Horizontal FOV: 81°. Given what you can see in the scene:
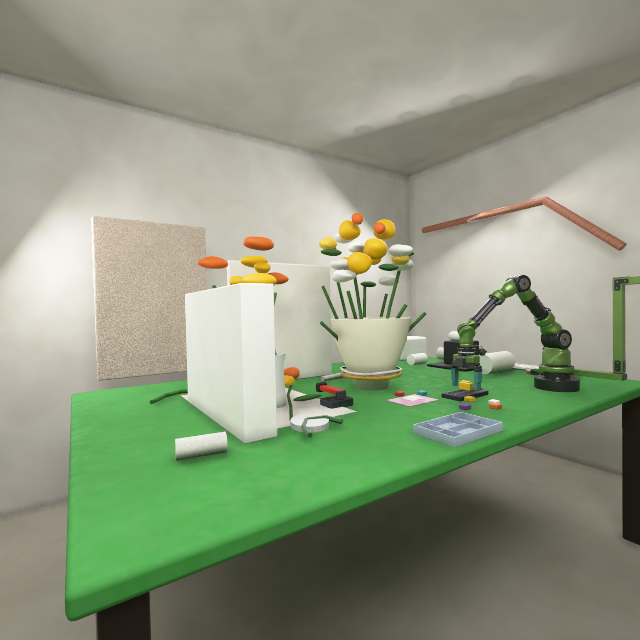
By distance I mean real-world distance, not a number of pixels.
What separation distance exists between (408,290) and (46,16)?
3.203m

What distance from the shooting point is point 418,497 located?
217.6cm

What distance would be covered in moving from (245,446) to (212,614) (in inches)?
33.15

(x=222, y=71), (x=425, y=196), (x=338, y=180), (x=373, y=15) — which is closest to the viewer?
(x=373, y=15)

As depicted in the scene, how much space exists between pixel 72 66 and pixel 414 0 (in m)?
1.793

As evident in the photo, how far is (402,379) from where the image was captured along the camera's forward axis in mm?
1911

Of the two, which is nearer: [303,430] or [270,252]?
[303,430]

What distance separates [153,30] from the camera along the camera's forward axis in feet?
5.818

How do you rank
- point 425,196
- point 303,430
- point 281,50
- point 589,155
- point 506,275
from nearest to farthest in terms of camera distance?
point 303,430 < point 281,50 < point 589,155 < point 506,275 < point 425,196

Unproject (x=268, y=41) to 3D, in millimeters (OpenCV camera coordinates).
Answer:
(-257, -1390, 1862)

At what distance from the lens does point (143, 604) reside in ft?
1.819

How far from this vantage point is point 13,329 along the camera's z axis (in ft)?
6.855

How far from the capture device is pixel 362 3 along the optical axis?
64.71 inches

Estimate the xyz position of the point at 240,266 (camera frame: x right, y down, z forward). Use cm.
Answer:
(-38.2, -25.7, 179.1)

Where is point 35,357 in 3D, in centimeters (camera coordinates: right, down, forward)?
(-163.6, 21.6, 214.5)

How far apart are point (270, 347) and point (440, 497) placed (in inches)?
66.58

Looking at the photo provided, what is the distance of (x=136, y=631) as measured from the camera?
55.0cm

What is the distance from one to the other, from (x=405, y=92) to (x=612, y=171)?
1416mm

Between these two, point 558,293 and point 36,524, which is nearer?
point 36,524

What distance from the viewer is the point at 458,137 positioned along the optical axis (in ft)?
9.693

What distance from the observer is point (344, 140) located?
2.963 m

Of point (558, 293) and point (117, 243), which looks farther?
point (558, 293)

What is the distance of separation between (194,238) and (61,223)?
2.483 feet
